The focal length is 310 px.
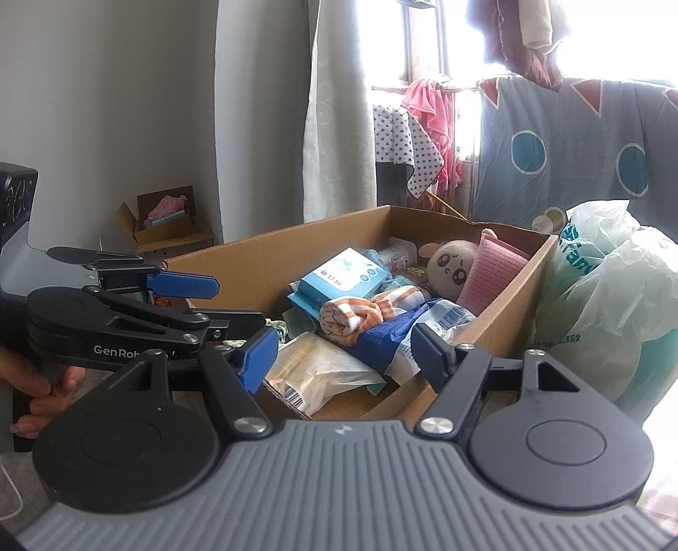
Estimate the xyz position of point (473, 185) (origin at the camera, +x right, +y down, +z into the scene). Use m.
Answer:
(0.766, -0.431, 1.727)

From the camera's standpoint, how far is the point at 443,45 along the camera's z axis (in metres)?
1.818

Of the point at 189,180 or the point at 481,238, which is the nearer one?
the point at 481,238

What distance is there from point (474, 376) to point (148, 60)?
1.314m

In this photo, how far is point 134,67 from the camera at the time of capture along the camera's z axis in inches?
31.88

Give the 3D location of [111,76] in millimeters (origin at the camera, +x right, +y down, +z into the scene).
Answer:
(-858, -671, 775)

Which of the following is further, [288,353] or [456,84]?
[456,84]

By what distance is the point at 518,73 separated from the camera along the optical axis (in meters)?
0.862

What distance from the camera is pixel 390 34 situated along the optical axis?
1843 mm

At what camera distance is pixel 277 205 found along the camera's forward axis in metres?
0.925

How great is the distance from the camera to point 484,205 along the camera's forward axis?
5.375 feet

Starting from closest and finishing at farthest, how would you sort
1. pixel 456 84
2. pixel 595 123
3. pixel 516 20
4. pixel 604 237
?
1. pixel 604 237
2. pixel 516 20
3. pixel 595 123
4. pixel 456 84

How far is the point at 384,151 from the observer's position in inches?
46.42

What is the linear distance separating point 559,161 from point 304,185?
1.224 metres

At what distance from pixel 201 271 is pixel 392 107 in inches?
43.68

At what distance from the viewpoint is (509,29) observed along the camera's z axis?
2.481ft

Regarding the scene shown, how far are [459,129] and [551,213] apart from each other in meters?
0.794

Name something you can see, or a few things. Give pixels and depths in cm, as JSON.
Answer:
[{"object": "towel", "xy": [356, 316], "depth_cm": 31.8}, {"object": "small open box", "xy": [170, 225], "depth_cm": 90.1}]
